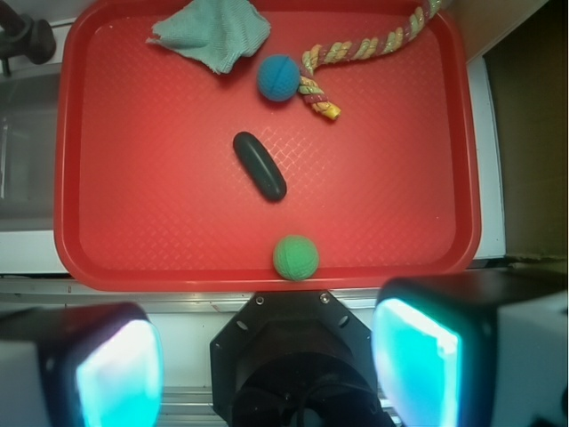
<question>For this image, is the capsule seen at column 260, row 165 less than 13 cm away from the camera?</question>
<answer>No.</answer>
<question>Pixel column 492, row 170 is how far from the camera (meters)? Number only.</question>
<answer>0.291</answer>
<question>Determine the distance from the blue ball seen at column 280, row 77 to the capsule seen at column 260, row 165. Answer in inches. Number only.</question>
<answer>3.1</answer>
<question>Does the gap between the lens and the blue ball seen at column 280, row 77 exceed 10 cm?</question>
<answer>Yes.</answer>
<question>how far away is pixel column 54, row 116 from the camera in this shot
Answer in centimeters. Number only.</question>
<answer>28.8</answer>
